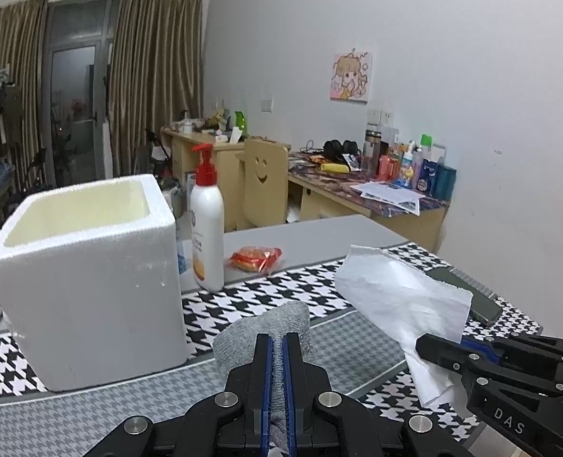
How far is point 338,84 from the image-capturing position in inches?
62.93

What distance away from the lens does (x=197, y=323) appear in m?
0.337

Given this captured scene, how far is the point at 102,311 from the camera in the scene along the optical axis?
202 millimetres

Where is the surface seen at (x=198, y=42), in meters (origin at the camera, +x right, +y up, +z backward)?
(-1.044, 2.481, -3.169)

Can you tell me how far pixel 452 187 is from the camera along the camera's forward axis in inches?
44.45

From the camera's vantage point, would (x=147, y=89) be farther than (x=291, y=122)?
Yes

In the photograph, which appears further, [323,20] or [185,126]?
[185,126]

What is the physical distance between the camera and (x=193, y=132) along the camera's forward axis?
2616 millimetres

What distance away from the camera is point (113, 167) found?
3230 mm

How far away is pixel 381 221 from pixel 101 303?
2.590ft

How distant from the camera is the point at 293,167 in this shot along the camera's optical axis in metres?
1.252

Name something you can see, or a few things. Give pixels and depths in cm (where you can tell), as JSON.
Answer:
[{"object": "white foam box", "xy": [88, 277], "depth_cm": 18.7}, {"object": "grey knitted cloth", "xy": [262, 327]}, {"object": "red snack packet", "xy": [257, 258], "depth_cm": 45.4}]

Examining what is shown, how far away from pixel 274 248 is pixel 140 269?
0.939 feet

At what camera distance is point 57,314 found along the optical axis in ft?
0.589

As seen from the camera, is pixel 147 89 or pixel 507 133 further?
pixel 147 89

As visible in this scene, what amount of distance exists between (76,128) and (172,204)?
6.610 ft

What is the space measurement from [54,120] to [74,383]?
3.909m

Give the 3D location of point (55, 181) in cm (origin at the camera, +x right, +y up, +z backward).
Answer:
(-289.2, 72.0, -294.4)
